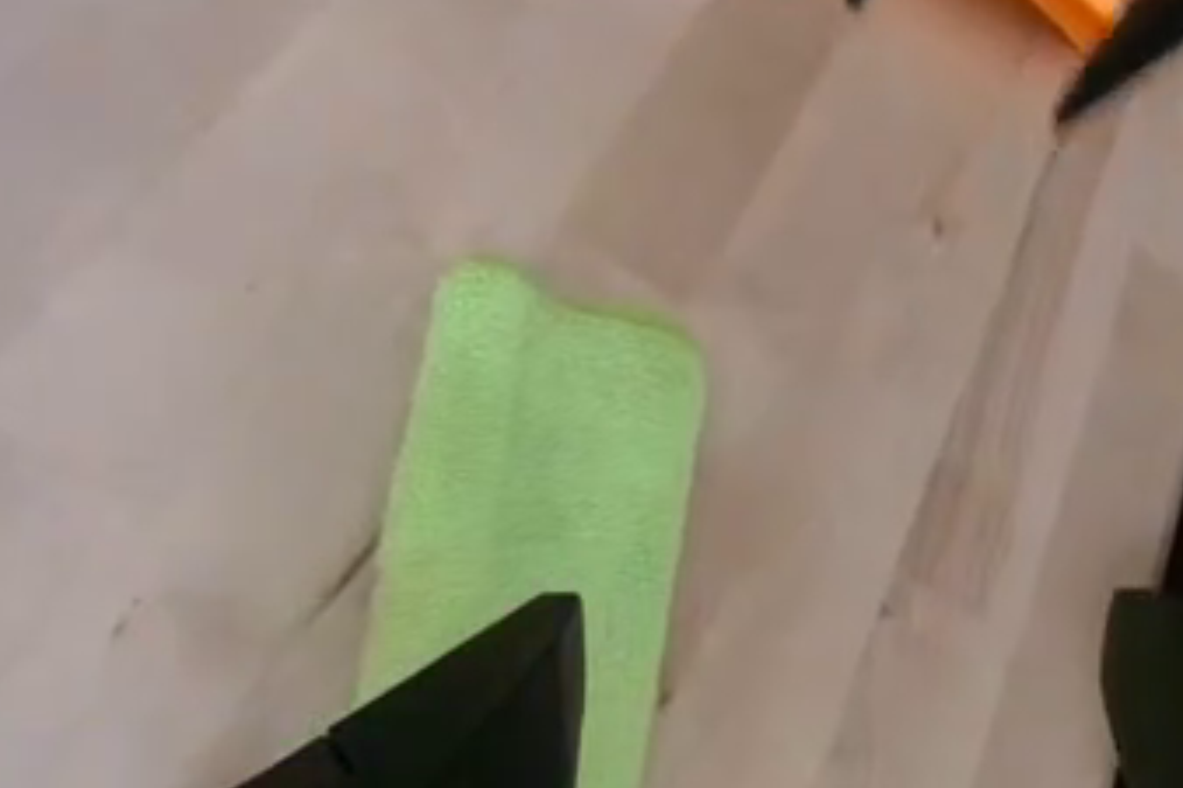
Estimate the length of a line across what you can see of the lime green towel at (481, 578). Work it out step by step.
Actual size ~ 7.8 cm
Endpoints: (380, 562), (667, 609)
Apparent size = sqrt((667 - 380)**2 + (609 - 562)**2) = 291 px
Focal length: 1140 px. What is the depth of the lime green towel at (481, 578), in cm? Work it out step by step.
Distance = focal length * actual size / apparent size = 1140 * 7.8 / 291 = 30.6 cm
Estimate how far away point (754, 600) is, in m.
0.328
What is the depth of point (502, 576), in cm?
30.0
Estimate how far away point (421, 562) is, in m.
0.293
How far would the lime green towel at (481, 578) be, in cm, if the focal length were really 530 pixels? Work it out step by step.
Distance = focal length * actual size / apparent size = 530 * 7.8 / 291 = 14.2 cm
